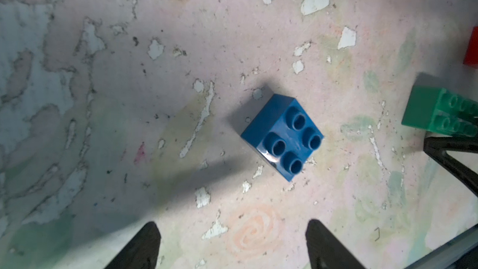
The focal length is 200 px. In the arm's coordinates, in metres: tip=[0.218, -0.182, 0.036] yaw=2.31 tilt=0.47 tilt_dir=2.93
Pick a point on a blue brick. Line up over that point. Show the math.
Blue brick: pixel (283, 134)
Going straight down, the gripper lands at: (216, 194)
Offset right in the image ≈ 0.030 m
Offset up in the image ≈ 0.035 m
Image right, in the arm's axes = (cos(yaw), sin(yaw)) = (cos(2.31), sin(2.31)) = (-0.674, 0.739)
Image up, in the arm's axes = (-sin(yaw), cos(yaw)) = (-0.739, -0.674)
Move = offset right × image right + offset up × image up = 0.030 × (-0.674, 0.739) + 0.035 × (-0.739, -0.674) = (-0.046, -0.001) m
New position = tip + move = (0.218, -0.182) + (-0.046, -0.001) = (0.172, -0.183) m
Length of the move = √((-0.046)² + (-0.001)²) = 0.046 m
Lined up before moving (within 0.02 m)? 0.046 ≥ 0.02, so no
